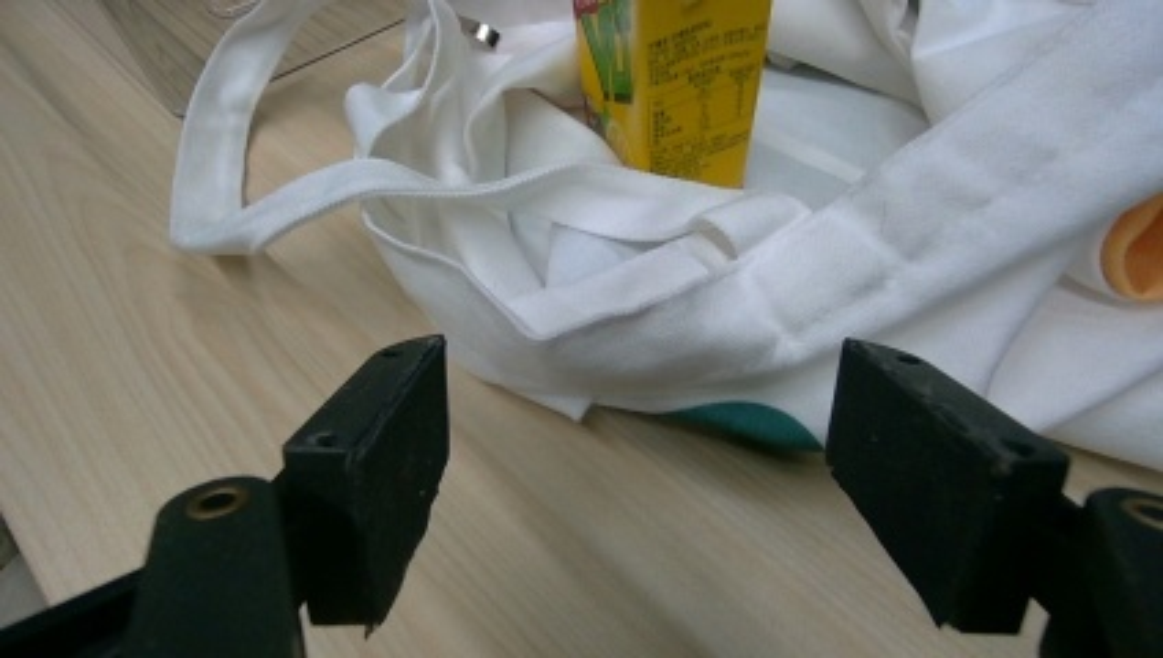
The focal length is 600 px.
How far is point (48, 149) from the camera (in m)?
0.27
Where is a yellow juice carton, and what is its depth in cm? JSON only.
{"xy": [673, 53], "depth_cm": 17.2}
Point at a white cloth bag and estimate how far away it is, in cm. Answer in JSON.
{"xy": [624, 289], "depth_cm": 15.8}
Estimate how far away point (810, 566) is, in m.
0.15
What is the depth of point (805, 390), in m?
0.15
